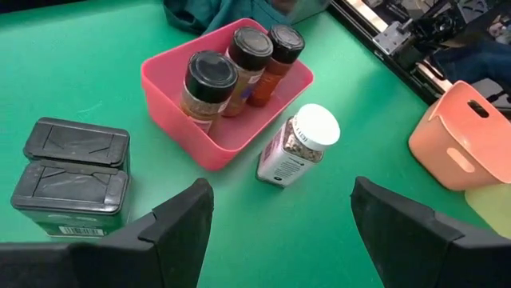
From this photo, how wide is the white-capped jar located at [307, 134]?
2.0 inches
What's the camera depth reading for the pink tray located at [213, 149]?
9.5 inches
